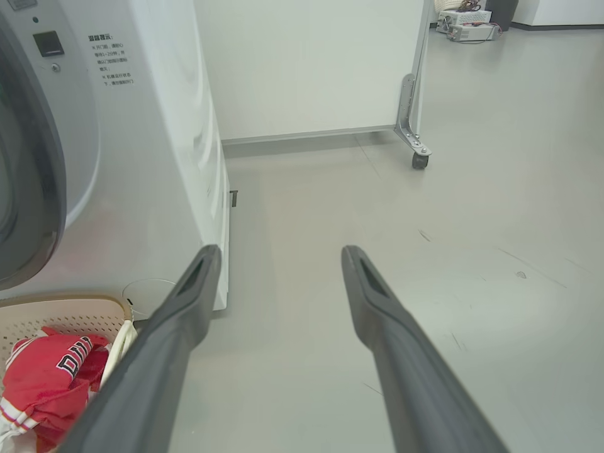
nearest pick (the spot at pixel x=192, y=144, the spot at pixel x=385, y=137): spot at pixel x=192, y=144
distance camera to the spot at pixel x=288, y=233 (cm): 72.8
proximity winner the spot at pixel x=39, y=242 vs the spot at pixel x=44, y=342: spot at pixel x=39, y=242
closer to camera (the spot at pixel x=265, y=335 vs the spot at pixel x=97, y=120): spot at pixel x=97, y=120
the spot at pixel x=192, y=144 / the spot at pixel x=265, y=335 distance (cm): 33.0
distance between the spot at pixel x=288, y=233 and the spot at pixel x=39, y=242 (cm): 50.8
